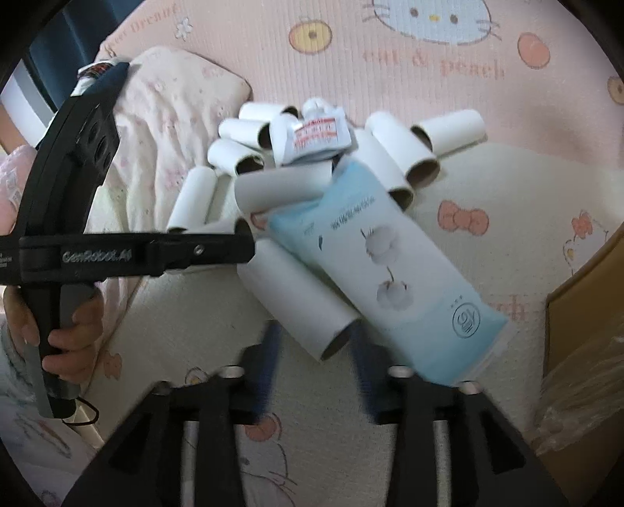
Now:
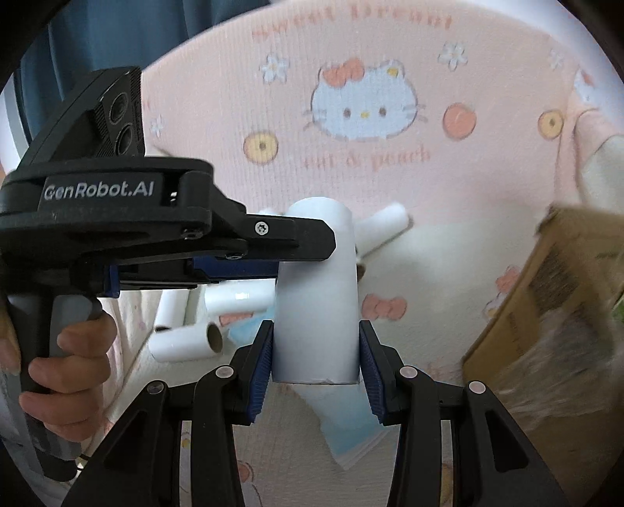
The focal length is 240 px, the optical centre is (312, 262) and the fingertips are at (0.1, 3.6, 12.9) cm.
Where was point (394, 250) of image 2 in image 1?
[470, 159]
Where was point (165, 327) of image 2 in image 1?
[181, 227]
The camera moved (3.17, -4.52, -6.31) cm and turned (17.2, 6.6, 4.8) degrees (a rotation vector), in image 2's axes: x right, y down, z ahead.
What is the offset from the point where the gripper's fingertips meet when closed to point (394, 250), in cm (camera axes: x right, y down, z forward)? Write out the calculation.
Match in image 1: (470, 159)
Lens distortion: too large to triangulate
Depth by eye ≈ 33.1 cm
Right of the camera ≈ 11.8 cm
Down from the camera ≈ -1.8 cm
Offset = (right, down, depth) - fingertips = (11.8, -1.8, 33.1) - (0.1, 3.6, 12.9) = (11.7, -5.4, 20.2) cm
Between the fingers? no
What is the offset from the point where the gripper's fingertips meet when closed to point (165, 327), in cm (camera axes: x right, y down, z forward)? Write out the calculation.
Match in image 1: (181, 227)
Lens distortion: too large to triangulate
Depth by eye ≈ 28.2 cm
Right of the camera ≈ -20.6 cm
Down from the camera ≈ 9.0 cm
Offset = (right, down, depth) - fingertips = (-20.6, 9.0, 28.2) - (0.1, 3.6, 12.9) = (-20.7, 5.4, 15.3) cm
Between the fingers? no
